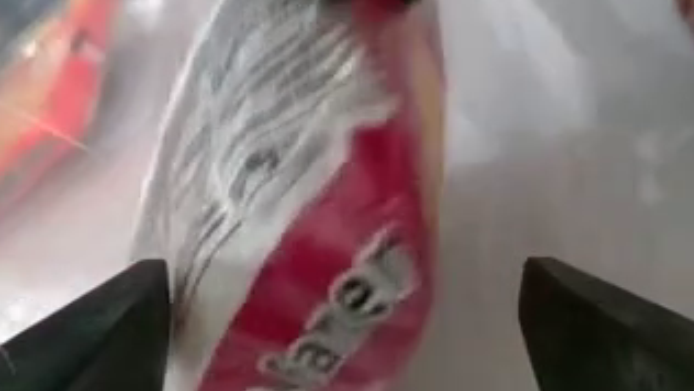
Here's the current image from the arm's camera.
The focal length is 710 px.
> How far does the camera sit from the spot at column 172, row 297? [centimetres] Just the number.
10.3
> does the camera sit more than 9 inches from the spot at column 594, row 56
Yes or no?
no
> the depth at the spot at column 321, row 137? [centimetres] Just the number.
8.4
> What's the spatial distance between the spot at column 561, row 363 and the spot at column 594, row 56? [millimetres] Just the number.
95
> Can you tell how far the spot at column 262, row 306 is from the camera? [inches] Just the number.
3.6
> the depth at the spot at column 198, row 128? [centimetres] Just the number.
10.5
